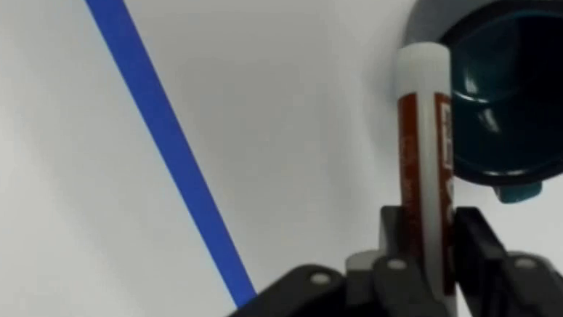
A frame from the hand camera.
From the look of it, pixel (222, 274) is 457 mm from the camera.
As for pixel (112, 284) and the marker at (426, 139), the farther away is pixel (112, 284).
Along the camera's viewing axis, pixel (341, 243) is 424 mm out.
